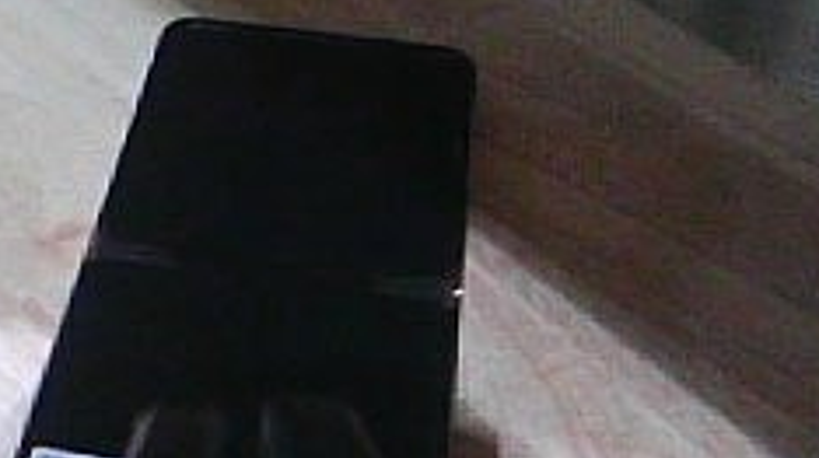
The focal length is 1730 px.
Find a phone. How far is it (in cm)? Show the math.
Position in the image: (278, 253)
Edge pixels: (72, 302), (456, 338)
Apparent size = √((456 - 72)² + (338 - 302)²) = 386 px
Real size ≈ 7.5 cm
Depth = focal length · real size / apparent size = 1730 · 7.5 / 386 = 33.6 cm
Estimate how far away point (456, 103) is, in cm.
39.4
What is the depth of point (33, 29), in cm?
42.6
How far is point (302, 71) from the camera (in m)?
0.404
